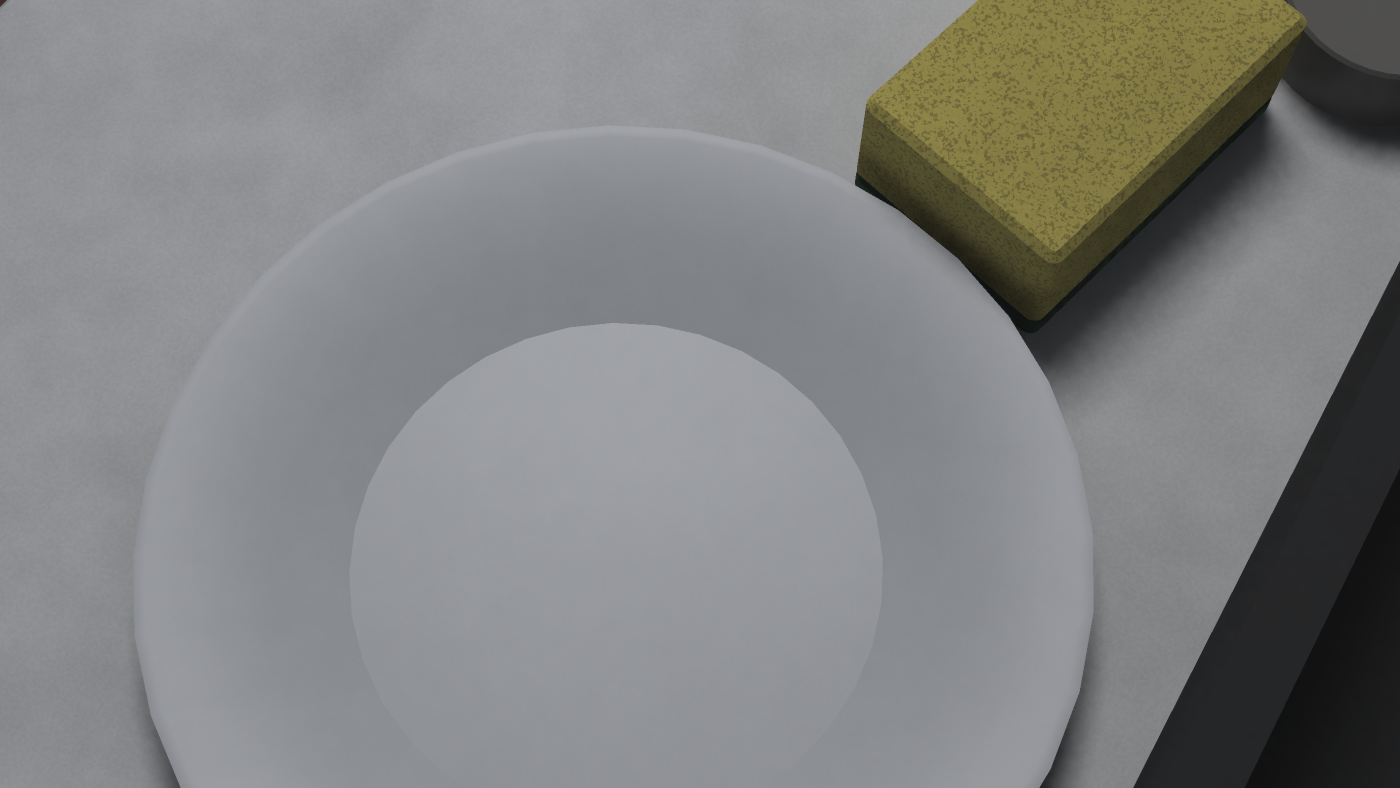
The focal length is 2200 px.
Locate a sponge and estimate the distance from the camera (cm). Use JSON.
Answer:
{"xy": [1066, 129], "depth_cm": 49.8}

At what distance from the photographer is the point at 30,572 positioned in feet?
1.632

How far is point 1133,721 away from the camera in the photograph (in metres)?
0.485

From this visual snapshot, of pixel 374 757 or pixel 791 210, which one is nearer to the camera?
pixel 374 757

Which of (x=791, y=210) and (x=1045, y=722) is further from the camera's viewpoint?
(x=791, y=210)

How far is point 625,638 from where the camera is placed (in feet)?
1.601

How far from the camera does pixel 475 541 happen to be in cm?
49.7

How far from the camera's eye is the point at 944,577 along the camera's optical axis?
48.9 centimetres

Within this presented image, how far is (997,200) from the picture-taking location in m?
0.491

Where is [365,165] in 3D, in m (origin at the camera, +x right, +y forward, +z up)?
(-0.082, 0.539, 0.056)

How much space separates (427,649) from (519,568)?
0.090 ft

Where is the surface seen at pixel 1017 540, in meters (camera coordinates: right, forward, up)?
(0.070, 0.487, -0.032)

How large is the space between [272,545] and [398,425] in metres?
0.041

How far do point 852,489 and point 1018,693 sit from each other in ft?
0.204

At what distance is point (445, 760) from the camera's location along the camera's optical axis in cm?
47.7

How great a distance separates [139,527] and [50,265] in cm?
8.2

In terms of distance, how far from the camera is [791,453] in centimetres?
50.6

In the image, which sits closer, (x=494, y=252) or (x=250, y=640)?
(x=250, y=640)
